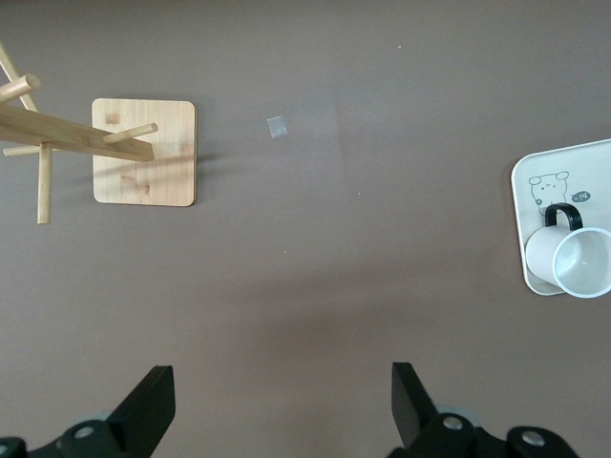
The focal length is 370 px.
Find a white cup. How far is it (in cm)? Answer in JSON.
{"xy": [569, 257], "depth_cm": 56.8}
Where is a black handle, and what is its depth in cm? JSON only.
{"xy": [571, 212], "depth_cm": 49.9}
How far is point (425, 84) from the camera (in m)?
0.551
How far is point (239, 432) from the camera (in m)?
0.625
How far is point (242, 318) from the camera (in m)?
0.602
